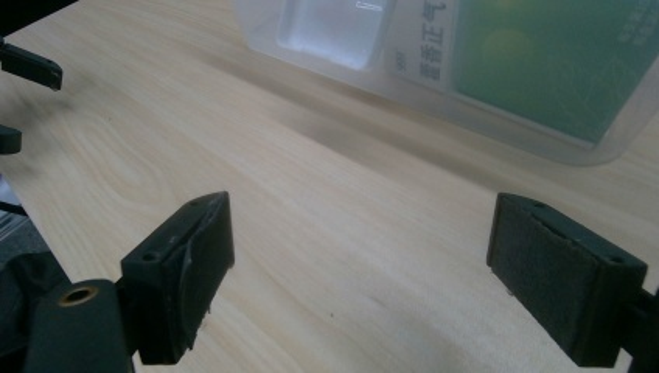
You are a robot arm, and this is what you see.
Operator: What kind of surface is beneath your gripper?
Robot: It is a light tabletop with a wood-grain pattern.
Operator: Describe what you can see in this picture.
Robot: Two dark gripper fingers are held open over a table, with a see-through plastic container holding a printed box near the top and more dark gripper-like parts at the left edge.
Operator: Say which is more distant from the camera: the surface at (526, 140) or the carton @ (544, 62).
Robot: The surface at (526, 140).
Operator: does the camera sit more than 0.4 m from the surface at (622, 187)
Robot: No.
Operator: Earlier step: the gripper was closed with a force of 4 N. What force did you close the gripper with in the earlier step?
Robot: The gripper was closed with a force of 4 N.
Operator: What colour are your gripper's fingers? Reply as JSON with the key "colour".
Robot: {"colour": "black"}
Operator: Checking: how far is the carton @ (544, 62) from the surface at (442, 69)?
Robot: About 0.051 m.
